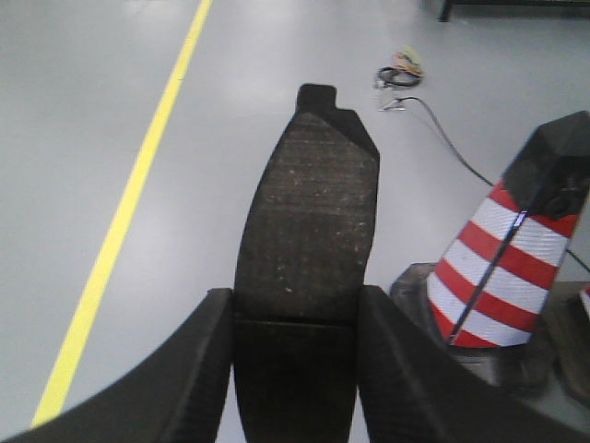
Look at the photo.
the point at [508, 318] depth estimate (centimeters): 101.5
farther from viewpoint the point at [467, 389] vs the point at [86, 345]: point at [86, 345]
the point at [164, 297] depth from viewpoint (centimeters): 126.8
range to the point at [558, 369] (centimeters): 114.1
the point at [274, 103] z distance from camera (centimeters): 196.4
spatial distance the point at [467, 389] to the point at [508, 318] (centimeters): 105.9
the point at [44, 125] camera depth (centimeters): 180.6
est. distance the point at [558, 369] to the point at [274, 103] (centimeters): 139.6
